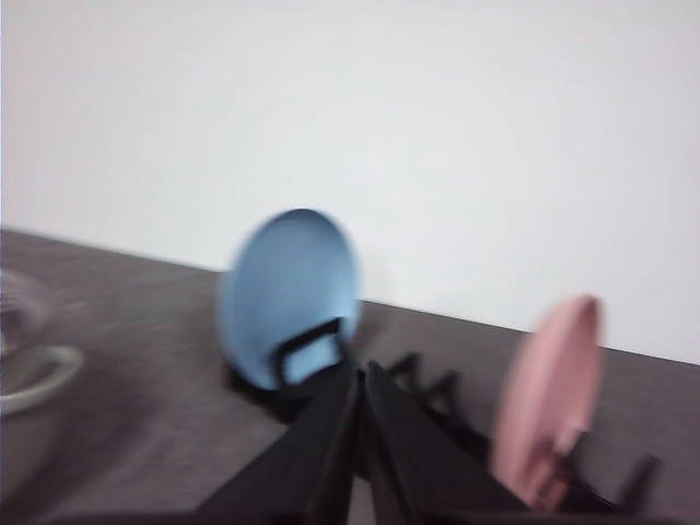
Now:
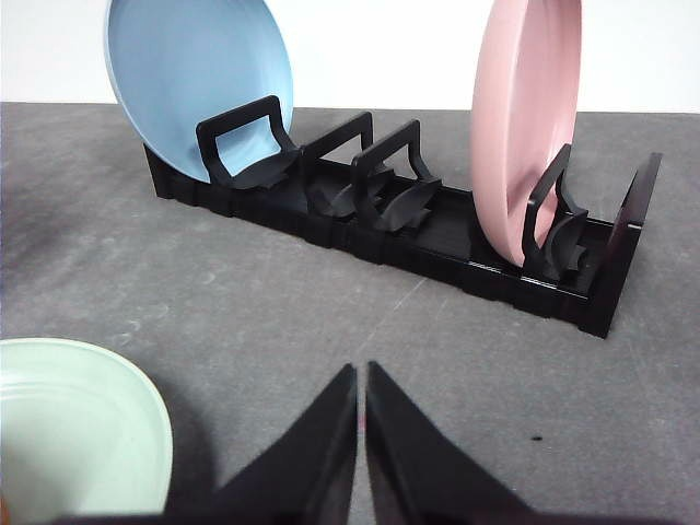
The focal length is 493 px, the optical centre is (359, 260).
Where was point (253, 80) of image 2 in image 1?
[324, 301]
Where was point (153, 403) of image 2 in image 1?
out of view
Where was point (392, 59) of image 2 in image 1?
[444, 277]
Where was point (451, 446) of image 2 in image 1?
on the gripper
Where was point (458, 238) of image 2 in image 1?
hidden
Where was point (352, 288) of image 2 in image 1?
out of view
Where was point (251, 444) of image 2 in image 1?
out of view
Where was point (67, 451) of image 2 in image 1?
out of view
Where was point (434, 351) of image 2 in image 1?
out of view
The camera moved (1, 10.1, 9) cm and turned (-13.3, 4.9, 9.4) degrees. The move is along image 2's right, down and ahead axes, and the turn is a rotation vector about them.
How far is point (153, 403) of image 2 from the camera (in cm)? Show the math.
In image 1: out of view, so can't triangulate
Depth by eye ≈ 23.8 cm
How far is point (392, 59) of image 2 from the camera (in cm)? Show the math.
In image 1: (444, 277)
Lens distortion: small
Corrected for the turn = (444, 277) rotated by (13.3, -4.9, -9.4) degrees = (395, 151)
Shift in y = 151 − 59 = 92 px
Pixels from centre = 151 − 260 = -109 px
Depth = (focal length × move down − pixels from centre × move ahead) / shift = (493 × 10.1 − (-109) × 9) / 92 = (4979.3 − (-981)) / 92 = 5960.3 / 92 = 64.8 cm
